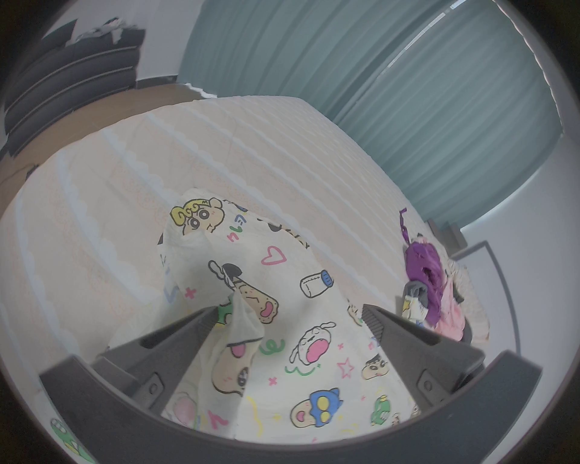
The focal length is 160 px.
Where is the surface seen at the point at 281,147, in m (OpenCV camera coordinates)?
(-0.016, -0.166, 0.287)

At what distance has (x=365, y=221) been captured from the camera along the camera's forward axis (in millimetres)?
316

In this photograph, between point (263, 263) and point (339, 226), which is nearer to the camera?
point (263, 263)

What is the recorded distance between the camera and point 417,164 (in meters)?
1.008

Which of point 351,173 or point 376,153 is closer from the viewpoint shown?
point 351,173

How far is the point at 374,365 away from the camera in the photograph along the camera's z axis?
132 mm

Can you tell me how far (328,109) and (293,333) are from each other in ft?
4.442

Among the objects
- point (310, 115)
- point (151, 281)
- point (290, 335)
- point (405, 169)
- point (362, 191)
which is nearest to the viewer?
point (151, 281)

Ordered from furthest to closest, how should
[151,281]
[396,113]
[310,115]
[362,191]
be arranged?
[396,113], [310,115], [362,191], [151,281]

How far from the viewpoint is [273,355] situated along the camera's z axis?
10.5 centimetres

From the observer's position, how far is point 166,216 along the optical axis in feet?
0.389

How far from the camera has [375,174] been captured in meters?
0.647

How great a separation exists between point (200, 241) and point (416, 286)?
39.4cm

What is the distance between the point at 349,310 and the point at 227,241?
139mm

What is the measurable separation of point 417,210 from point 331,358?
1715 millimetres

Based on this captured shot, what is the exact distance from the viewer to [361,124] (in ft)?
3.190

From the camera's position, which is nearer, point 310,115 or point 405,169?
point 310,115

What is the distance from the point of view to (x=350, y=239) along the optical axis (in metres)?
0.250

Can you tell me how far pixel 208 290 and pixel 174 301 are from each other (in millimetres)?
27

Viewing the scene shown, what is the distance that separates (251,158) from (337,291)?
216mm

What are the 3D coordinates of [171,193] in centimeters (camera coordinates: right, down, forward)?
(-11.7, -3.8, 13.0)

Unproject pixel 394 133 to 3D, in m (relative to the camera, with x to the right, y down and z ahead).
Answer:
(0.794, -0.749, 0.925)

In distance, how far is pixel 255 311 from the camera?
117 mm
